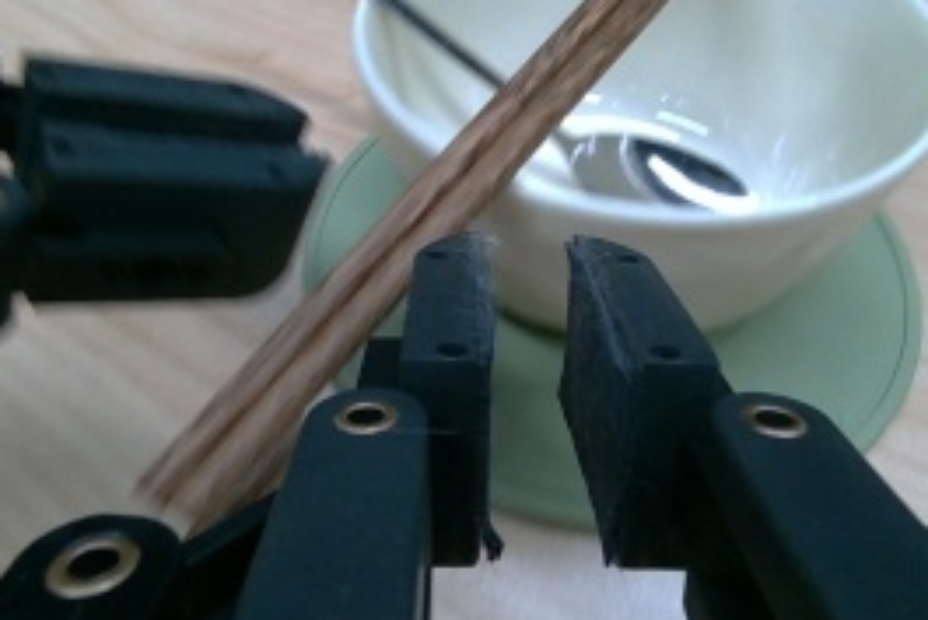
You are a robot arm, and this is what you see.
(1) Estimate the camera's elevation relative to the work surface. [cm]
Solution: Roughly 15.4 cm
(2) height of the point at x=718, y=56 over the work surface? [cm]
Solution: Roughly 3.7 cm
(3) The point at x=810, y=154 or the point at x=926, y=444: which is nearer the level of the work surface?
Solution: The point at x=926, y=444
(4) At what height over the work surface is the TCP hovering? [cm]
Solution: Roughly 6.5 cm
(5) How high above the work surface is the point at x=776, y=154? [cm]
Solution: Roughly 2.4 cm
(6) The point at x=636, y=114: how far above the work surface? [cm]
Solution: Roughly 2.0 cm
